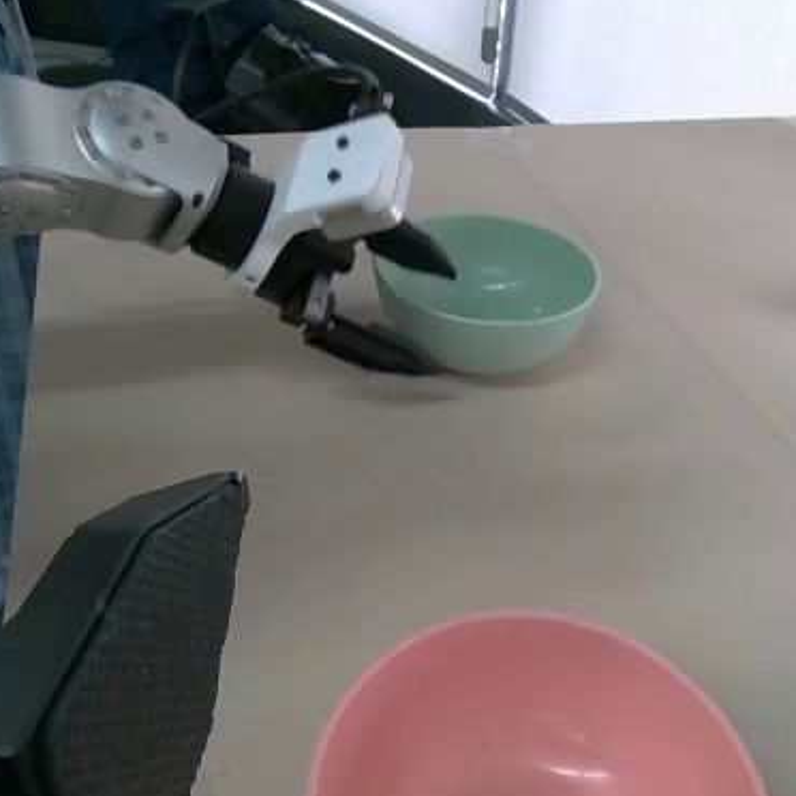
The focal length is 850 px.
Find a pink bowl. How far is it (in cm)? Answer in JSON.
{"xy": [523, 762], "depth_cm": 29.6}
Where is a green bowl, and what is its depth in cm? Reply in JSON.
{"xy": [518, 302], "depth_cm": 52.8}
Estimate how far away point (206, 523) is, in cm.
8.9
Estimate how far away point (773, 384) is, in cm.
49.4
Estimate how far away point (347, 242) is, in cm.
42.4
